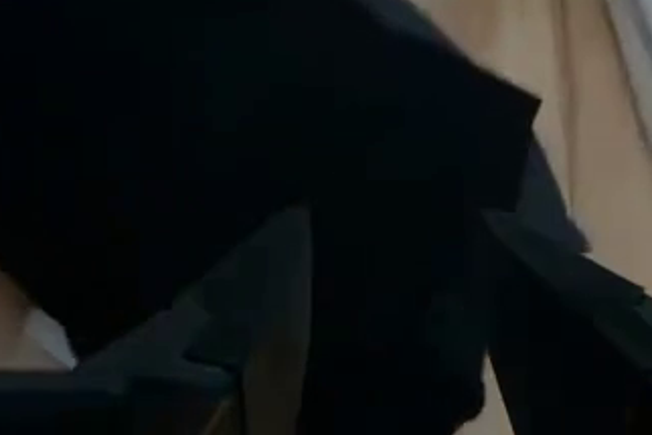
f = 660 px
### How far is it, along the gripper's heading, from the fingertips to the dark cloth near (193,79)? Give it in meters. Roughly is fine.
0.21 meters or so.

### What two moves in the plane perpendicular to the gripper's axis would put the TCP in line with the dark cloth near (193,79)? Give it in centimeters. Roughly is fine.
It's 8 centimeters left and 3 centimeters down in the gripper's frame.

